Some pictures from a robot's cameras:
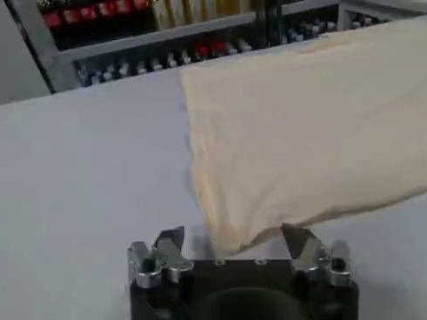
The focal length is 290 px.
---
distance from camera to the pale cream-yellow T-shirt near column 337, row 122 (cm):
35.2
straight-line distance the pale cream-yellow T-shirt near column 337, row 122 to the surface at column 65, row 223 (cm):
32.5
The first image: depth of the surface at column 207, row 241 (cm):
23.6
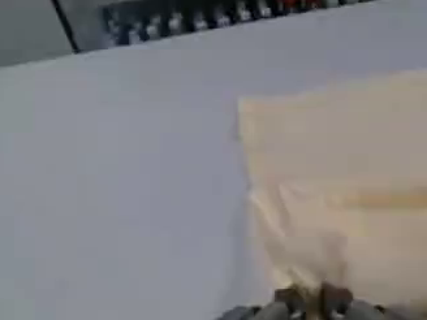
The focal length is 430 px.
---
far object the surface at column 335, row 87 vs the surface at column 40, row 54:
surface at column 40, row 54
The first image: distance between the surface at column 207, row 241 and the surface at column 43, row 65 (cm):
122.0
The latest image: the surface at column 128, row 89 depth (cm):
56.6
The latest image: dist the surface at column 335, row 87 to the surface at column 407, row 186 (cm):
17.7
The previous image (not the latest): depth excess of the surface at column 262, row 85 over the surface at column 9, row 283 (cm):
24.1
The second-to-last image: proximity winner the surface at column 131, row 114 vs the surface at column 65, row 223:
surface at column 65, row 223
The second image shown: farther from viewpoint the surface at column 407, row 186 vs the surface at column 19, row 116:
surface at column 19, row 116
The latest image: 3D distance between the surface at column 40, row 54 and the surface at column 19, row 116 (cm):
170.7
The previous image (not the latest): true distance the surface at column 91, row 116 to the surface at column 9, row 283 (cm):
29.4
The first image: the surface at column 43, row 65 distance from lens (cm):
115.3
